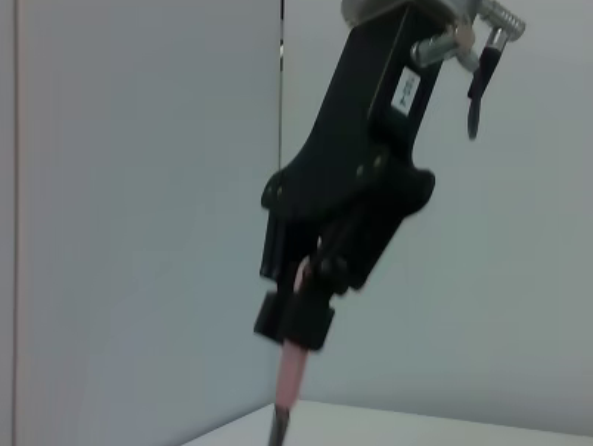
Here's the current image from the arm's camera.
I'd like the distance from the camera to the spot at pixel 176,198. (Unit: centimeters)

78.1 centimeters

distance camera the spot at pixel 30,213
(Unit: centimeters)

60.5 centimeters

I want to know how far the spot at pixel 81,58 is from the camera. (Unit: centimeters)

65.4 centimeters

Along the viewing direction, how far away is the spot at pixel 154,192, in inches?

29.4 inches

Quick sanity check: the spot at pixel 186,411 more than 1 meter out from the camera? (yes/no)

No

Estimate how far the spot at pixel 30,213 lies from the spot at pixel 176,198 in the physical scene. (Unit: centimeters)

19.1 centimeters

